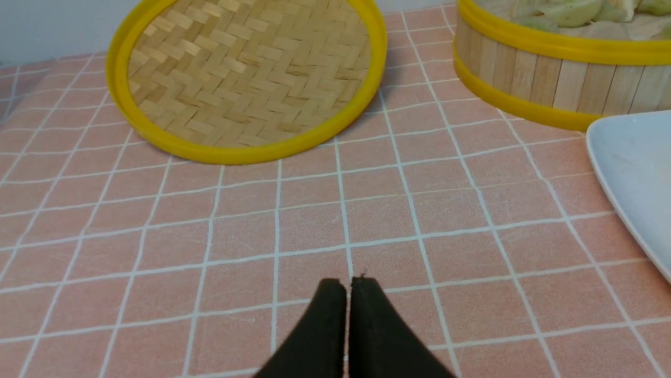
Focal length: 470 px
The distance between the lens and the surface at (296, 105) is 435mm.
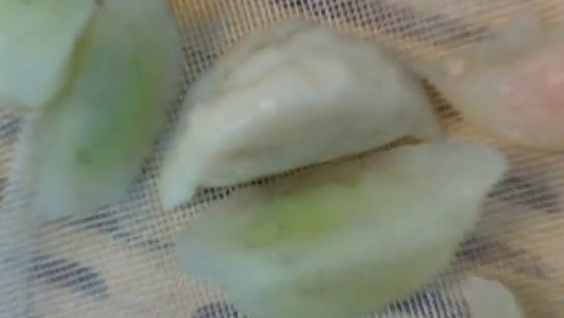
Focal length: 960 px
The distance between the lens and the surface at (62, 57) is 185mm.
